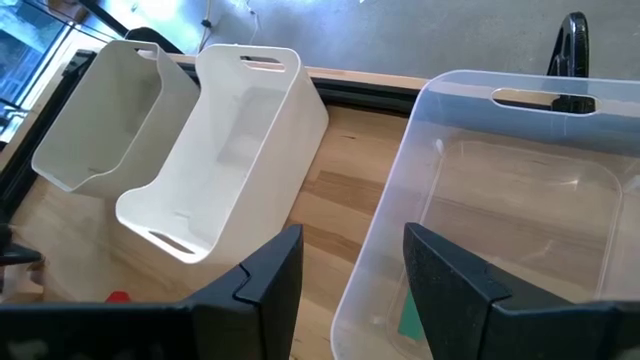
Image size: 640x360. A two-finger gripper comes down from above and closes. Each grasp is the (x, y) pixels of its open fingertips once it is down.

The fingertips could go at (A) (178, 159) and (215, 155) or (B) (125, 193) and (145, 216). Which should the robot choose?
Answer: A

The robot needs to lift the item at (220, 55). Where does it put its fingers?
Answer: [[216, 299], [217, 230]]

